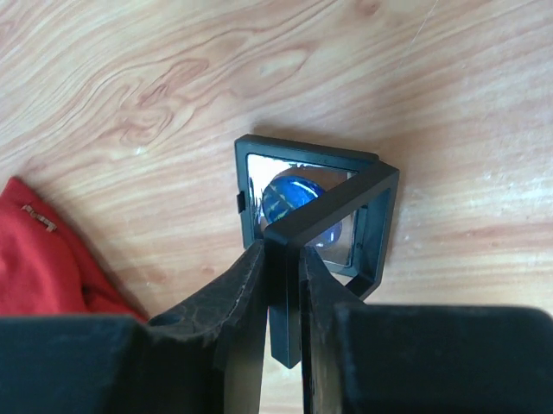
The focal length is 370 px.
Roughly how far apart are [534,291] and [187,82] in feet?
0.66

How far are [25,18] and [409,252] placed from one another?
0.817 ft

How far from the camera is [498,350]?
3.1cm

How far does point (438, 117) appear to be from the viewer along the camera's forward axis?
153 millimetres

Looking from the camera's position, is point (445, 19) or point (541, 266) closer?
point (445, 19)

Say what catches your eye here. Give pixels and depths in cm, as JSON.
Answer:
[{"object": "garment", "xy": [14, 250], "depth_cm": 26.4}]

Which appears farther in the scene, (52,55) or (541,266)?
(52,55)

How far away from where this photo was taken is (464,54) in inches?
5.46

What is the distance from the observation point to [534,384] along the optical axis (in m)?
0.03

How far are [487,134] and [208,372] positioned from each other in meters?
0.14

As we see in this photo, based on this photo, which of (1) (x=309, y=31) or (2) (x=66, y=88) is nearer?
(1) (x=309, y=31)

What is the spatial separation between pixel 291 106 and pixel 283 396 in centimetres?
22.3

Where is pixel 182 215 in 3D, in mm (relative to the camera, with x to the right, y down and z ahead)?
(-59, 5, 239)

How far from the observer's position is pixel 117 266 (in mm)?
292

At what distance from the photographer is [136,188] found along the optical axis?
0.24 m

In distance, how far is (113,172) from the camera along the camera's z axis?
9.66 inches

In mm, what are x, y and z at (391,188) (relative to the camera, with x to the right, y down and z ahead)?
(51, -8, 161)

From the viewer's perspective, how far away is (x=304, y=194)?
0.17 meters
